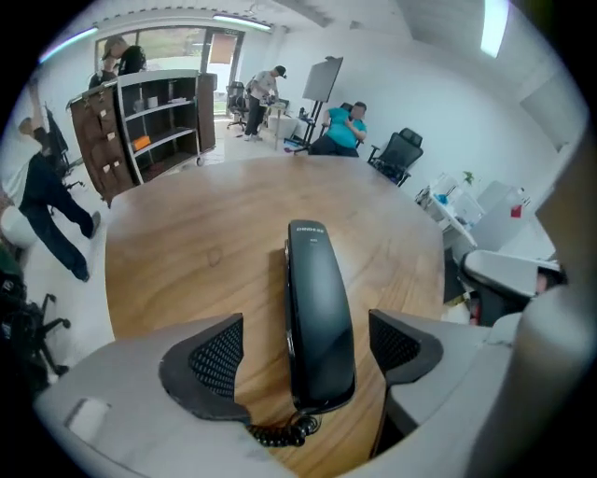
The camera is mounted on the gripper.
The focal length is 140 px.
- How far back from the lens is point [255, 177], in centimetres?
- Approximately 26.7 cm.
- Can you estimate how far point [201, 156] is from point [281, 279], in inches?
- I'd say 69.2 in.
